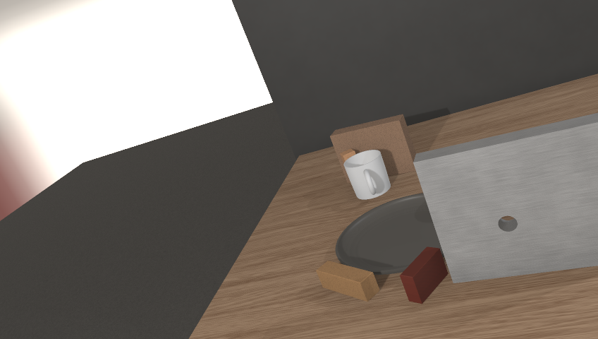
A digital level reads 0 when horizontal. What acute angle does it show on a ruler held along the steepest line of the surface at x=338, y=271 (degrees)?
Approximately 0°
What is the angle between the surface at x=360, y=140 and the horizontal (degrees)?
Approximately 90°
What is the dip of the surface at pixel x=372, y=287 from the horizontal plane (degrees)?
Approximately 90°
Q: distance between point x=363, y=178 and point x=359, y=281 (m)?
Approximately 0.32 meters
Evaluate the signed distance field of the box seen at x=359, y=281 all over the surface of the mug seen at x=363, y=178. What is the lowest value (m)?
Approximately 0.22 meters
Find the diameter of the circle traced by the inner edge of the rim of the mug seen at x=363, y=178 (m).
Approximately 0.07 meters
